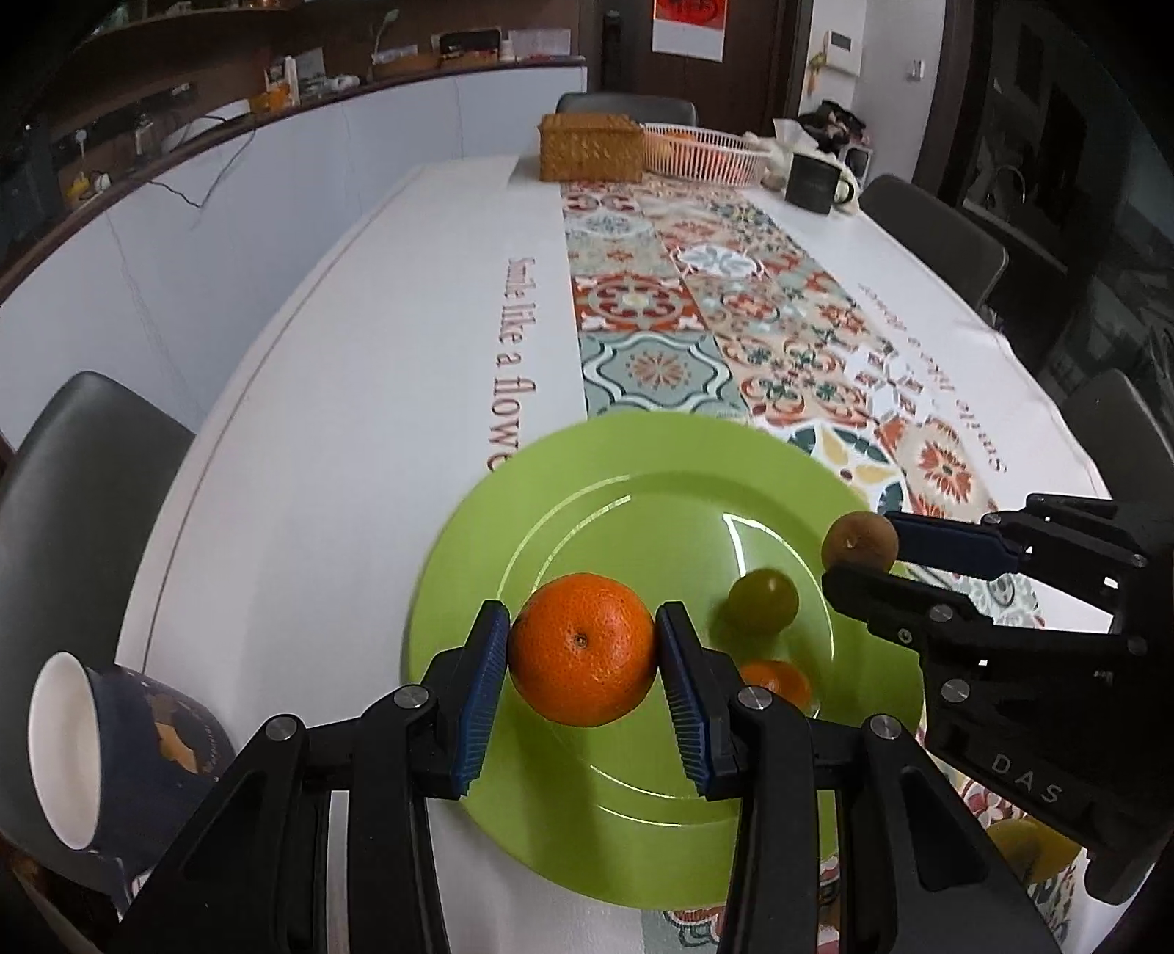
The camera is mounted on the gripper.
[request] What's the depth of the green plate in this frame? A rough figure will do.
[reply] 209 mm
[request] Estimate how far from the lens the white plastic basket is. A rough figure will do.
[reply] 550 mm
